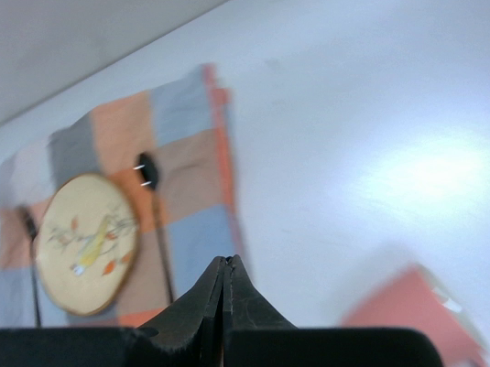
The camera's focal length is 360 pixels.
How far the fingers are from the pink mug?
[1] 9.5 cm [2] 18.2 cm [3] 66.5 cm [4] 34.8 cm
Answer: 2
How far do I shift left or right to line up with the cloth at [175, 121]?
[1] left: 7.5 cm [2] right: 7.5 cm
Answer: 1
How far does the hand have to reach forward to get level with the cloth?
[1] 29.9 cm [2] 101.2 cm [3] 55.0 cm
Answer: 1
